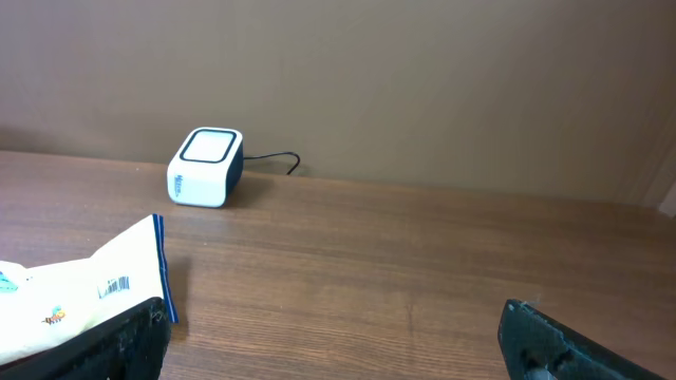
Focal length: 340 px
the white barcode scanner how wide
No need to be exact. 11 cm
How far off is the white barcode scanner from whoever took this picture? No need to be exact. 50 cm
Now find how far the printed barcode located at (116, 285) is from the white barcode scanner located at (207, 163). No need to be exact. 24 cm
